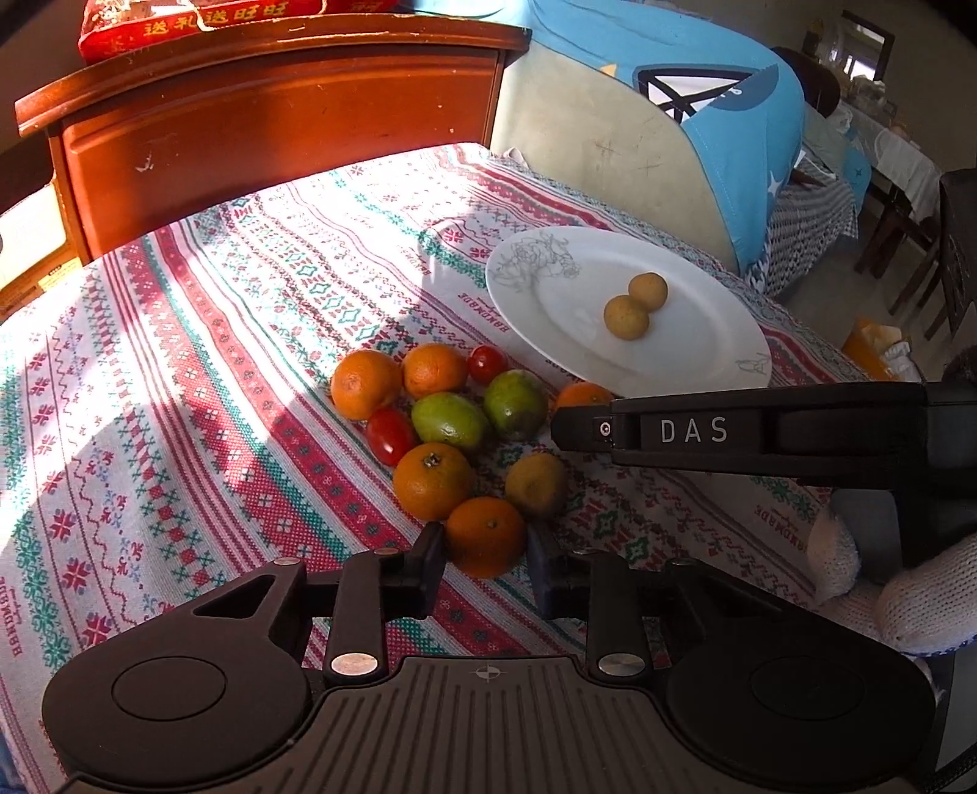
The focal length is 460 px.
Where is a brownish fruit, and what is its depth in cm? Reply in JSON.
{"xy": [536, 484], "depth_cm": 17.2}
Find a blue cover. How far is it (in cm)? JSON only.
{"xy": [701, 123], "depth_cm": 30.3}
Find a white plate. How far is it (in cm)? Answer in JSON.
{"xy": [549, 341], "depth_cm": 24.2}
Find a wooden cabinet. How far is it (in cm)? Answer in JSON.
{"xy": [275, 116], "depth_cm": 27.9}
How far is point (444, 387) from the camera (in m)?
0.198
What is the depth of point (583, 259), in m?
0.325
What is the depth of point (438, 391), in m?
0.196
